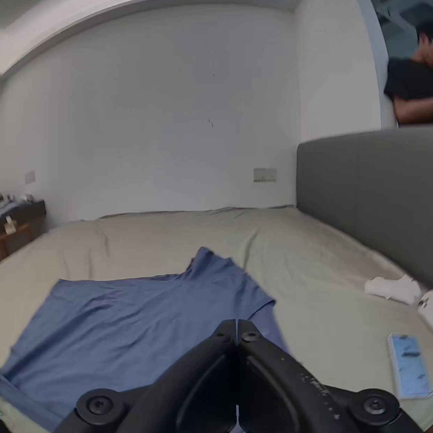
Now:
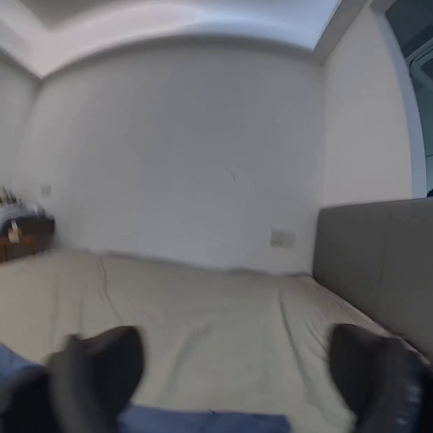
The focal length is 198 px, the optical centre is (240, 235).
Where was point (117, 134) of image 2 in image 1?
[90, 103]
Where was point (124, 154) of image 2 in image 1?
[100, 121]
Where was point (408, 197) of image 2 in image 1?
[377, 128]
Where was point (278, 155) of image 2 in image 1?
[252, 98]
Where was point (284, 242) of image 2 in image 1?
[266, 179]
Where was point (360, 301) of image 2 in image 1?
[340, 226]
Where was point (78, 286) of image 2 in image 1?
[82, 251]
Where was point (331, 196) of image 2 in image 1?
[308, 131]
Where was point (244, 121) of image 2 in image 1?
[215, 69]
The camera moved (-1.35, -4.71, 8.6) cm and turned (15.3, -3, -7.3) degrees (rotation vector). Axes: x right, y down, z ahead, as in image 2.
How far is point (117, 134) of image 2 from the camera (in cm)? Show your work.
In image 1: (90, 103)
Lens distortion: too large to triangulate
Estimated depth ≈ 128.7 cm
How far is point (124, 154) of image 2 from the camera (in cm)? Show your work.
In image 1: (100, 121)
Lens distortion: too large to triangulate
Estimated depth ≈ 131.0 cm
